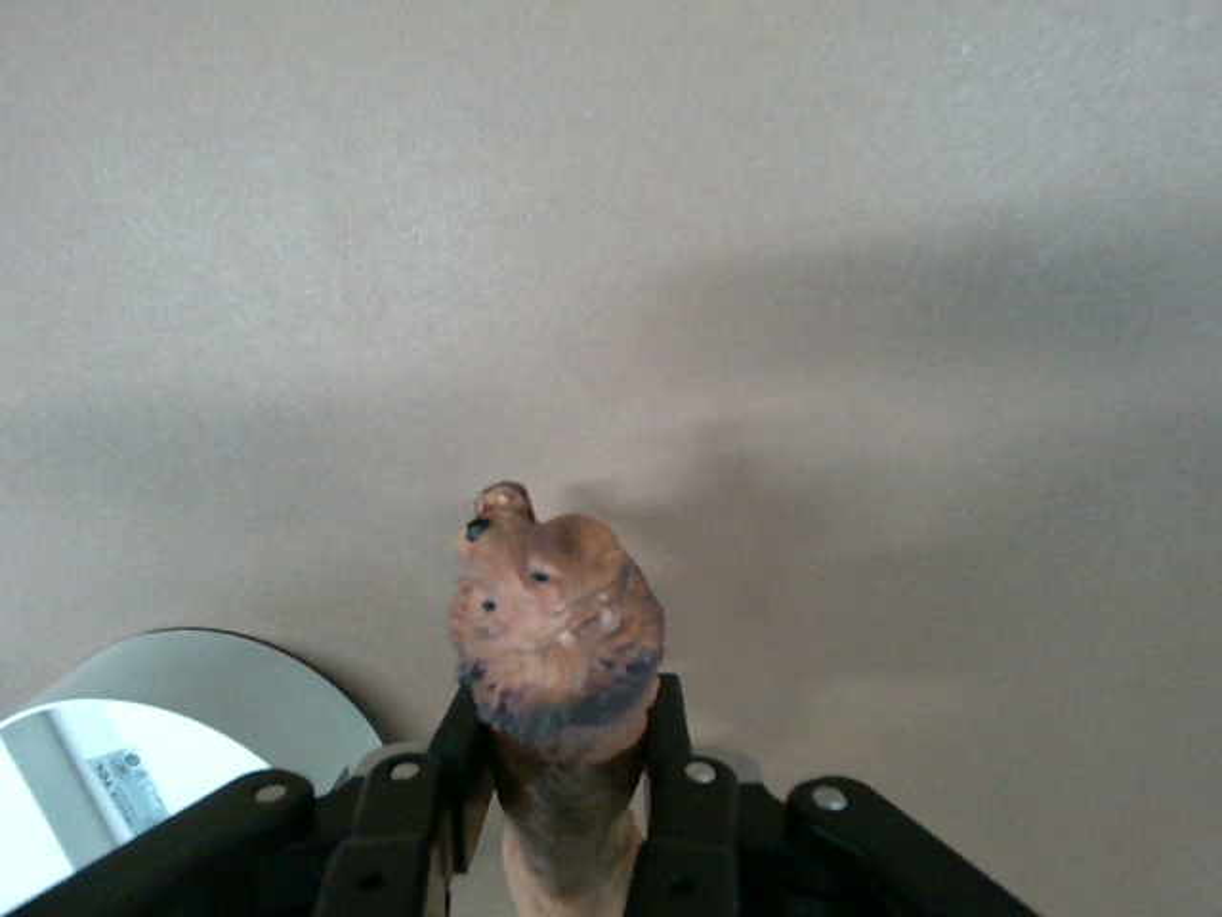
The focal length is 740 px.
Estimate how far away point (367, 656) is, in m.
0.21
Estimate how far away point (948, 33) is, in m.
0.16
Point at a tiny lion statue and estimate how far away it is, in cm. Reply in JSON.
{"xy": [554, 612], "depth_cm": 10.5}
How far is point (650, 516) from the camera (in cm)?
19.7
